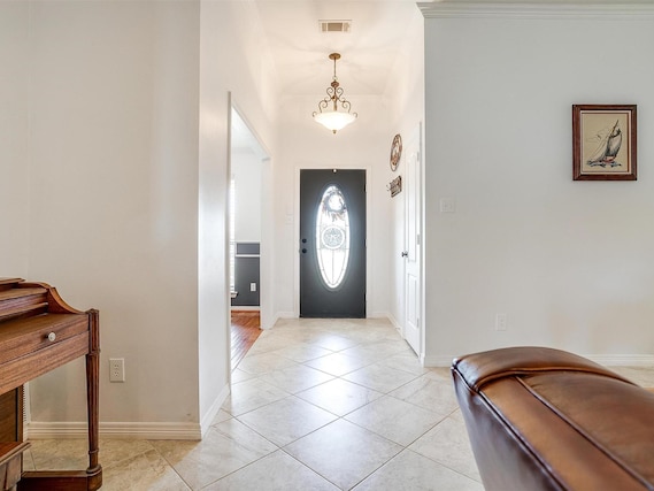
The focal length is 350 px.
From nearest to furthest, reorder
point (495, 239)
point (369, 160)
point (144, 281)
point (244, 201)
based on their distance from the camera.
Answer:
point (144, 281)
point (495, 239)
point (369, 160)
point (244, 201)

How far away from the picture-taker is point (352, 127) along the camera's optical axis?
15.2 ft

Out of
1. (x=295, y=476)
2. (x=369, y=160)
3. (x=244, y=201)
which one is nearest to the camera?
(x=295, y=476)

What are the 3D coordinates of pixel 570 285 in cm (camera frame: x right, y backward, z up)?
(194, -279, -32)

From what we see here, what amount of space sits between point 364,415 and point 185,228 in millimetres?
1439

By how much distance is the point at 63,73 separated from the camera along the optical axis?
1.81m

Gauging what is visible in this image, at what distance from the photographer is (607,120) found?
9.09 feet

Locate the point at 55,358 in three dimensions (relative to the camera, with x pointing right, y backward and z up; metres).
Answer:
(-0.95, -1.25, -0.39)

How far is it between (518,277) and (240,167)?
428cm

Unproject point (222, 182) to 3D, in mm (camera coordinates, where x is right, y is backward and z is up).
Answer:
(-653, -2227, 395)

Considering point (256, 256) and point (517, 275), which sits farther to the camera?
point (256, 256)

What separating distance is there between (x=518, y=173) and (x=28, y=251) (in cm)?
325

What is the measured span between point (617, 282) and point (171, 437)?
3325 millimetres

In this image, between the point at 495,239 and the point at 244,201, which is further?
the point at 244,201

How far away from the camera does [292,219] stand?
4.62 meters

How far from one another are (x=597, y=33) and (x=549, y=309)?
2223 millimetres

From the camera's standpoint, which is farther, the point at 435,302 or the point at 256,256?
the point at 256,256

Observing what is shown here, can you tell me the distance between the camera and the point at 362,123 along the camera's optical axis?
4655 mm

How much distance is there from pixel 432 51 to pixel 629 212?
6.62 feet

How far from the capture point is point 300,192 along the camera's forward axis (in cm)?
464

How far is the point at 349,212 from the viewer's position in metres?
4.66

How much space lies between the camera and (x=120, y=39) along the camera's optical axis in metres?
1.81

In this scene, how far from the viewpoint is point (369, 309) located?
15.3 ft
